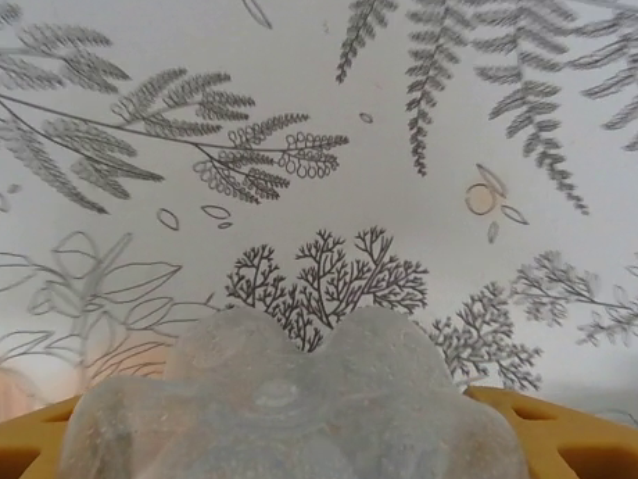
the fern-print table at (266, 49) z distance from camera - 116 millimeters
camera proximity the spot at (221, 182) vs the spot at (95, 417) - The spot at (95, 417)
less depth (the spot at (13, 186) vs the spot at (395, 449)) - The spot at (395, 449)
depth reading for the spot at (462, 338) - 134 millimeters
